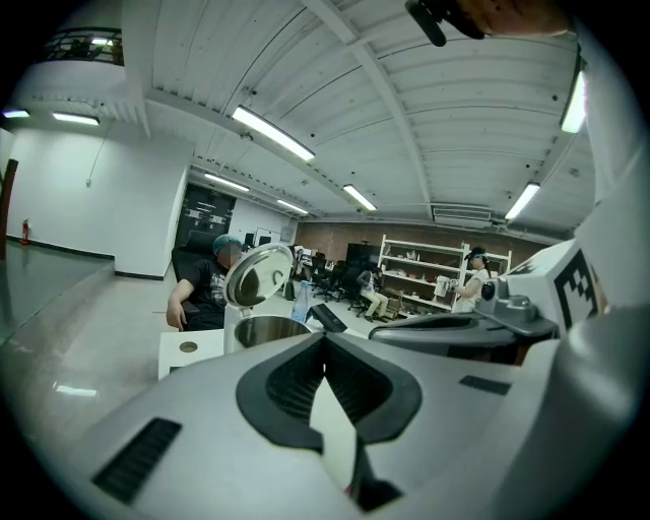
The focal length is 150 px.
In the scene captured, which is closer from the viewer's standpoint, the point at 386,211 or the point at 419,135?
the point at 419,135

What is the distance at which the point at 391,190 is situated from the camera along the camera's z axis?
10.203 ft

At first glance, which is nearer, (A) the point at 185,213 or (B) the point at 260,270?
(B) the point at 260,270

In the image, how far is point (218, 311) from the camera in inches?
32.29

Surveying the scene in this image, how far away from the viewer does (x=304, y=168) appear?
2774 mm

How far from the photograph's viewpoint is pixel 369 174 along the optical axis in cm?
271.3

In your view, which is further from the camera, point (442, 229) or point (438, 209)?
point (442, 229)

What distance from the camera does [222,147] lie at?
2392 millimetres

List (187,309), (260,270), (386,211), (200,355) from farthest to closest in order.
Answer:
(386,211) → (187,309) → (200,355) → (260,270)

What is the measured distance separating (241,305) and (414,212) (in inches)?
184.81

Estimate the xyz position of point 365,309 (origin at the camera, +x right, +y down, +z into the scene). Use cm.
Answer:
(99.0, 118.9, 345.6)

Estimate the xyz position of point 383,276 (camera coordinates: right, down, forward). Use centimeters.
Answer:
(171.7, 50.7, 419.0)

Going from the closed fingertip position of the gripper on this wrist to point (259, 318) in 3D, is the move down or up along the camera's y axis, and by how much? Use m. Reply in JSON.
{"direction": "down", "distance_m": 0.058}

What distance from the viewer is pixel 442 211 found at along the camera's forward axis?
286.5 centimetres

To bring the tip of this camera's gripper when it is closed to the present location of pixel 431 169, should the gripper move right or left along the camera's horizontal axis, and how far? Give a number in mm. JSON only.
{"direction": "right", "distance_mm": 1767}

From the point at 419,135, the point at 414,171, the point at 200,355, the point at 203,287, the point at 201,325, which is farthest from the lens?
the point at 414,171

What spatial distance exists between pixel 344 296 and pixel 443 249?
282.6 centimetres

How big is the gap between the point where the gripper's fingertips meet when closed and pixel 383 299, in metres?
3.269

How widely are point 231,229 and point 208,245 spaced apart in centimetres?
408.6

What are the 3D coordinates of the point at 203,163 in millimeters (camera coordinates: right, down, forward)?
(-2980, -2401, 2876)

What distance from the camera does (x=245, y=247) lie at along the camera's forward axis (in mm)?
4067

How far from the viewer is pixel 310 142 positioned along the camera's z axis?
83.79 inches

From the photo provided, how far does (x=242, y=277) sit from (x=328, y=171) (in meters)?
3.323

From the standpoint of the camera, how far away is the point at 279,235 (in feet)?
17.432

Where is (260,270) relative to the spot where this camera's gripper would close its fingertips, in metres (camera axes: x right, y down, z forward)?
(-0.103, -0.036, 0.112)

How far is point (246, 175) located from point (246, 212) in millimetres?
1369

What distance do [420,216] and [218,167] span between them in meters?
5.663
